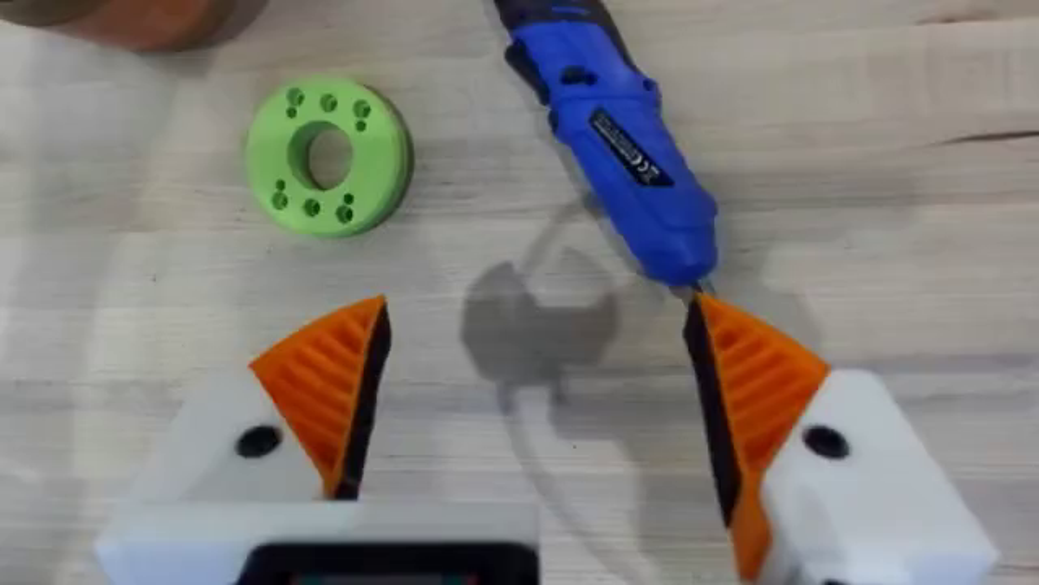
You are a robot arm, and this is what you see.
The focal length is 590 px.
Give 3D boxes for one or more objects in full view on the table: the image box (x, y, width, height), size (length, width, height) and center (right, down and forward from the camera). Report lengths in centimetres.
1. green plastic ring: [247, 78, 165, 159], [9.1, 8.4, 2.1], [-10.3, -7.5, 33.5] cm

